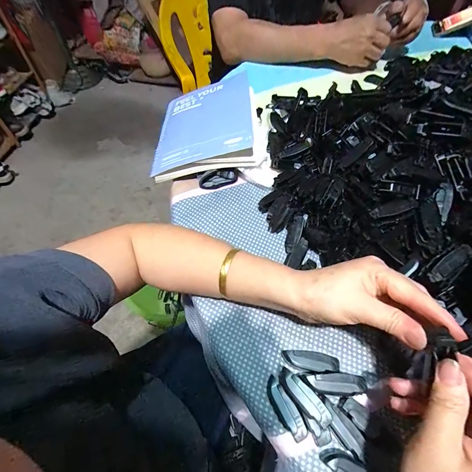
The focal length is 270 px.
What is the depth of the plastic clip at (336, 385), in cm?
24.4
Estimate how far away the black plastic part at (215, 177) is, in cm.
42.1
